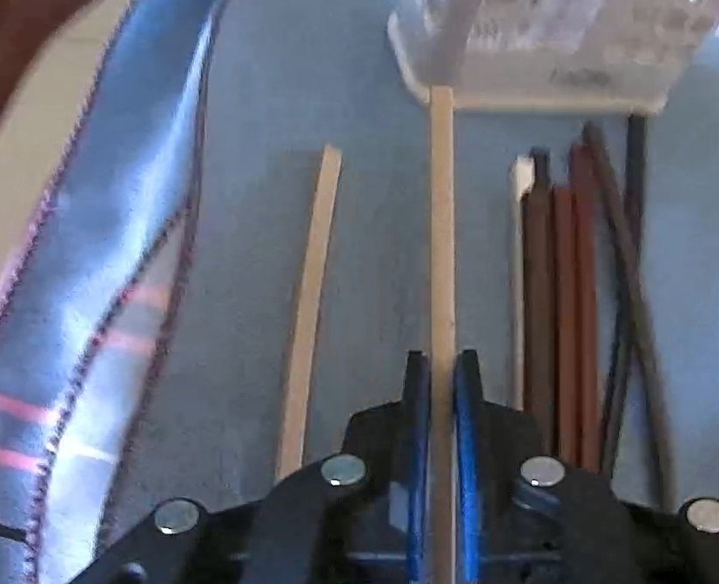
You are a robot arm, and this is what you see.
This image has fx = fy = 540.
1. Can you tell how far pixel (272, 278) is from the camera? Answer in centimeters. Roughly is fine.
roughly 16 cm
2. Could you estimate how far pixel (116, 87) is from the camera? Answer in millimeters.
roughly 167 mm
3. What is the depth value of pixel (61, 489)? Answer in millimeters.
roughly 119 mm
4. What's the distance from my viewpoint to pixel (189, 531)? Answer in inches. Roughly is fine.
roughly 3 in
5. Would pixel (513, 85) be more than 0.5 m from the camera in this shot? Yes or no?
no
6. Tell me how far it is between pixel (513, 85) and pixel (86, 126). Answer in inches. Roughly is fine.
roughly 6 in
